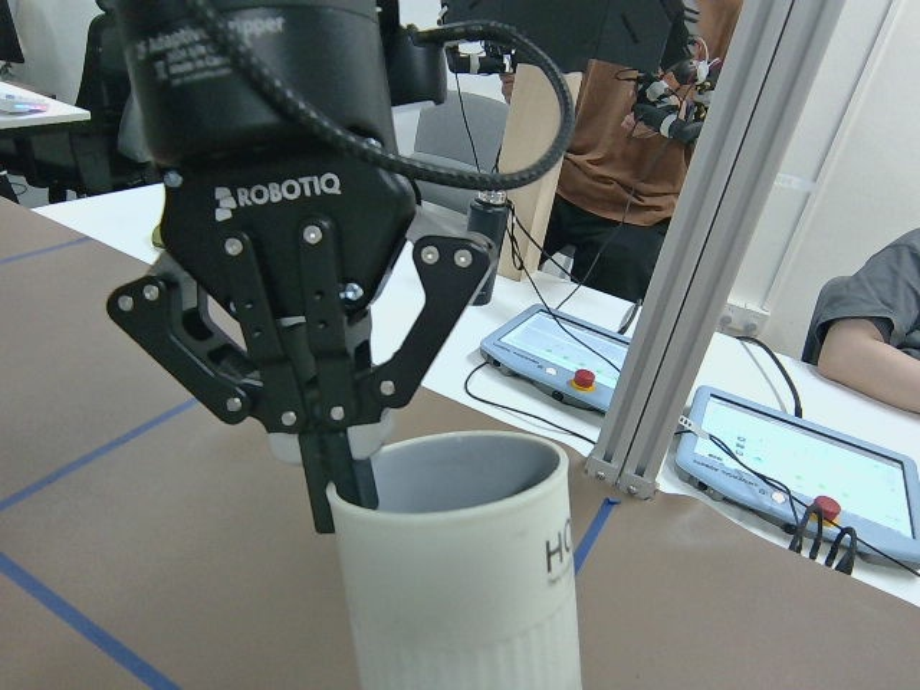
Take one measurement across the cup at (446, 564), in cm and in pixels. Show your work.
Actual span ≈ 7.4 cm
Endpoints: (343, 571), (572, 557)
Span in pixels = √((572 - 343)² + (571 - 557)²) = 229 px
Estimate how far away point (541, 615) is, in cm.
20.5
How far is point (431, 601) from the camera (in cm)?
19.6
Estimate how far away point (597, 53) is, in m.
1.10
